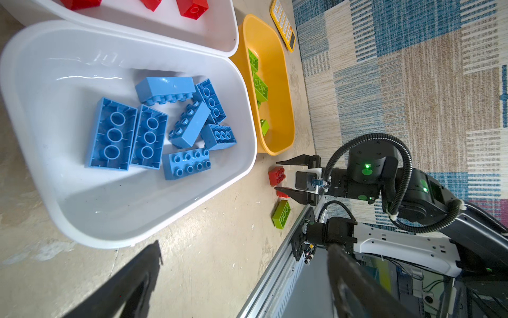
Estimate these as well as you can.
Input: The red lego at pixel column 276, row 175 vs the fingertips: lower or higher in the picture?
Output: higher
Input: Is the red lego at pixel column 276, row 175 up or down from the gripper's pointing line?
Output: down
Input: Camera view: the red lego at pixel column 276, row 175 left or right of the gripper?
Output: right
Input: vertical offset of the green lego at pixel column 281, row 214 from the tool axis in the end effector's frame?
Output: down 234mm
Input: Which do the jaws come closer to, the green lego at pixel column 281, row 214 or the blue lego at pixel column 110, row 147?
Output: the blue lego
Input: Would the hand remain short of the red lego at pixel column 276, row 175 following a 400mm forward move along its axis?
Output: nope
